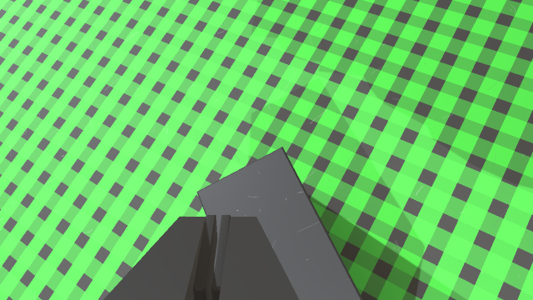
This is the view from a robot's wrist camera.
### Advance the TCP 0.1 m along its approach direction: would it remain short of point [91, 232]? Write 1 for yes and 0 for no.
1

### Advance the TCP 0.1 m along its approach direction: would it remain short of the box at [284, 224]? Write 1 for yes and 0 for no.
0

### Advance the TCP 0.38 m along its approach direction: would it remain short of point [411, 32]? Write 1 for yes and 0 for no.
0

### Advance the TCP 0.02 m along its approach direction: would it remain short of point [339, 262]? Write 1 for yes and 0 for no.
1

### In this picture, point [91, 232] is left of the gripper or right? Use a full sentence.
From the hand's current position, point [91, 232] is to the left.

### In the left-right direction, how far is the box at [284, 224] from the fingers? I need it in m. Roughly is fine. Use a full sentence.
The left/right gap between the gripper fingers and the box at [284, 224] measures 0.02 m to the right.

